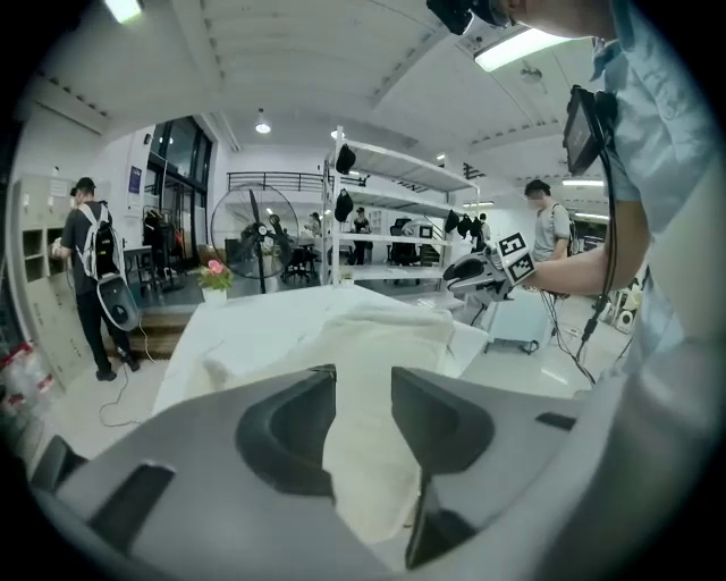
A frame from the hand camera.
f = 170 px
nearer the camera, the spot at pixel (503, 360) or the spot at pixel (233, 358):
The spot at pixel (233, 358)
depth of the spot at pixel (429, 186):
2311 millimeters
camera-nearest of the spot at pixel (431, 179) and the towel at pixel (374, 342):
The towel at pixel (374, 342)
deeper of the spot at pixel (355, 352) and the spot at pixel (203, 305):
The spot at pixel (203, 305)
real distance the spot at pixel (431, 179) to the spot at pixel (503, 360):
2304 millimeters
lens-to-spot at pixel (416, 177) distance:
1988 millimeters
